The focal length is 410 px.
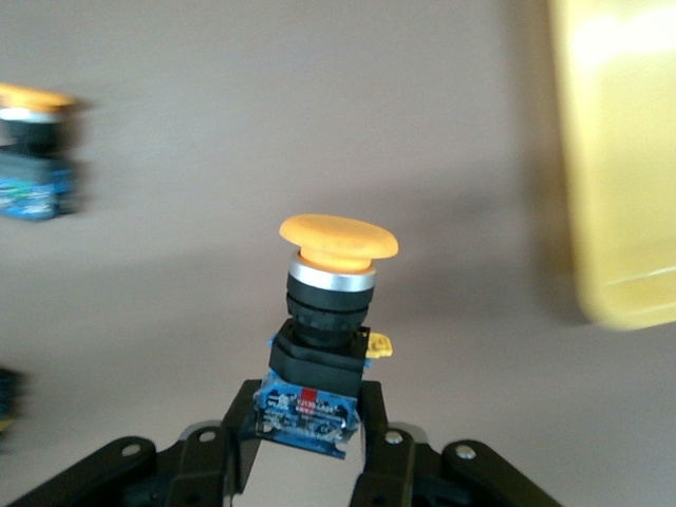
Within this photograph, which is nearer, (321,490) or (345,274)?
(345,274)

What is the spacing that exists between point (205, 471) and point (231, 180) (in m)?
0.21

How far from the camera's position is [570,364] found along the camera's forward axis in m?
0.31

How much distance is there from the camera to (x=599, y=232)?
289 millimetres

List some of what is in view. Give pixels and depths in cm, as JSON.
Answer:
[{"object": "yellow button", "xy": [336, 245], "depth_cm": 13.1}]

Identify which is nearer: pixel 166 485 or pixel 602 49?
pixel 166 485

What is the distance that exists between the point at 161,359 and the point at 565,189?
0.32m

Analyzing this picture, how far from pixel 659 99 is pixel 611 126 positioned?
0.03 m

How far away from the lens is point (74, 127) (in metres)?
0.27

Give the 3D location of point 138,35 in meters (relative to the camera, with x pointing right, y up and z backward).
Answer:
(-0.128, 0.139, -0.256)

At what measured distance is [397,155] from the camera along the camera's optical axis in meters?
0.28

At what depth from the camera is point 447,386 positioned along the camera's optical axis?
0.32 meters

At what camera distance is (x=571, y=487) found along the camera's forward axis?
13.44 inches

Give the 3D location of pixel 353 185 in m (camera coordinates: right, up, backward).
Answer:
(0.009, 0.048, -0.280)

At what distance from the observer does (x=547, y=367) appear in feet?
1.03

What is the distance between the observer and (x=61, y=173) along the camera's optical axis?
262 millimetres

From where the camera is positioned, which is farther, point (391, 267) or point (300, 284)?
point (391, 267)

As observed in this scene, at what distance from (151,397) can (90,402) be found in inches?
1.91
